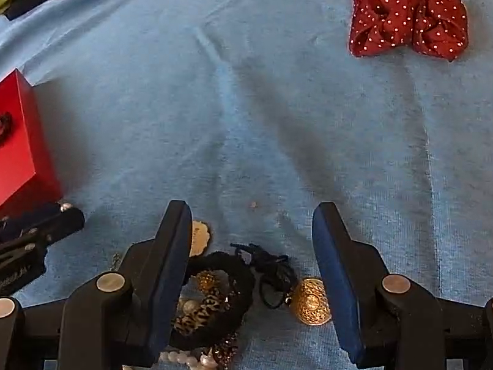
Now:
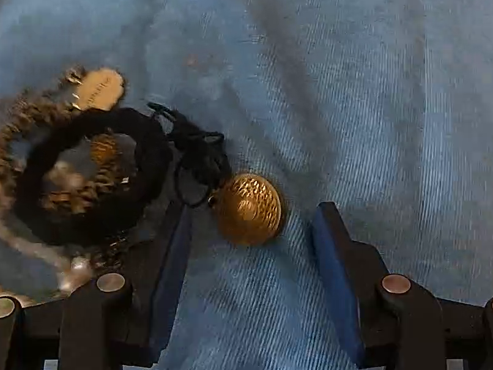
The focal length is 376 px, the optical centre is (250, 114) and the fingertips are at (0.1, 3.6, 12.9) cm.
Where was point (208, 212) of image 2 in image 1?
[287, 309]
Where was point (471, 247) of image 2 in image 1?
[481, 289]
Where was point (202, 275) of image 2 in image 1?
[289, 350]
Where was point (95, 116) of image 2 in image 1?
[195, 260]
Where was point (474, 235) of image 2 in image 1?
[484, 280]
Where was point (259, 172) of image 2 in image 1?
[317, 275]
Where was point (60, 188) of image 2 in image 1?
[182, 312]
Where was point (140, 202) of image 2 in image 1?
[240, 313]
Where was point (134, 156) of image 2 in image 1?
[228, 283]
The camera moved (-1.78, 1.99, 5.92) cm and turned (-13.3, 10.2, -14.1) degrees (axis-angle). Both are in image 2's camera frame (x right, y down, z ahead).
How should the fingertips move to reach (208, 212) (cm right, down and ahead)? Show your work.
Match in image 1: (287, 309)
Lens distortion: significant, but it mostly cancels in the depth
Without the rotation = (287, 309) rotated by (13.3, -10.2, 14.1) degrees = (185, 205)
Parallax in x = 185 - 208 = -23 px
Pixels from centre = 185 - 250 = -65 px
Depth = (focal length × move right - pixels from centre × move ahead) / parallax = (376 × (-1.78) - (-65) × 5.92) / (-23) = (-669.28 - (-384.8)) / (-23) = -284.48 / (-23) = 12.4 cm
Right of the camera = (x - centre x) × depth / focal length = (208 - 250) × 12.4 / 376 = -1.4 cm
Down from the camera = (y - centre y) × depth / focal length = (212 - 114) × 12.4 / 376 = 3.2 cm
From the fingertips = (right, down, depth) - fingertips = (-1.4, 3.2, 12.4) - (0.1, 3.6, 12.9) = (-1.5, -0.4, -0.5) cm
Would closing now pinch that exact spot? yes
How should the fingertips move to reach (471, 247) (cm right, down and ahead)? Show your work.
Match in image 1: (481, 289)
Lens distortion: significant, but it mostly cancels in the depth
Without the rotation = (481, 289) rotated by (13.3, -10.2, 14.1) degrees = (352, 218)
Parallax in x = 352 - 471 = -119 px
Pixels from centre = 352 - 250 = 102 px
Depth = (focal length × move right - pixels from centre × move ahead) / parallax = (376 × (-1.78) - 102 × 5.92) / (-119) = (-669.28 - 603.84) / (-119) = -1273.12 / (-119) = 10.7 cm
Right of the camera ≈ 7.6 cm
Down from the camera ≈ 4.6 cm
From the fingertips = (right, down, depth) - fingertips = (7.6, 4.6, 10.7) - (0.1, 3.6, 12.9) = (7.5, 1.0, -2.2) cm
Would closing now pinch that exact spot? no
